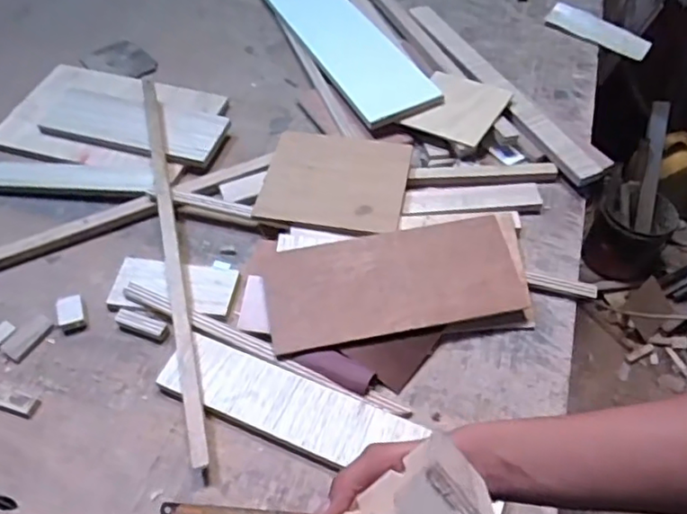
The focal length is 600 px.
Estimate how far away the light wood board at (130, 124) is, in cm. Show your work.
Endpoints: (47, 109), (221, 144)
Real size ≈ 28.6 cm
Size in pixels = √((221 − 47)² + (144 − 109)²) = 177 px
Depth = focal length × real size ÷ size in pixels = 600 × 28.6 ÷ 177 = 96.9 cm
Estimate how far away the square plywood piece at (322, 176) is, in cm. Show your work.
Endpoints: (266, 172), (405, 192)
Real size ≈ 20.1 cm
Size in pixels = √((405 − 266)² + (192 − 172)²) = 140 px
Depth = focal length × real size ÷ size in pixels = 600 × 20.1 ÷ 140 = 86.1 cm
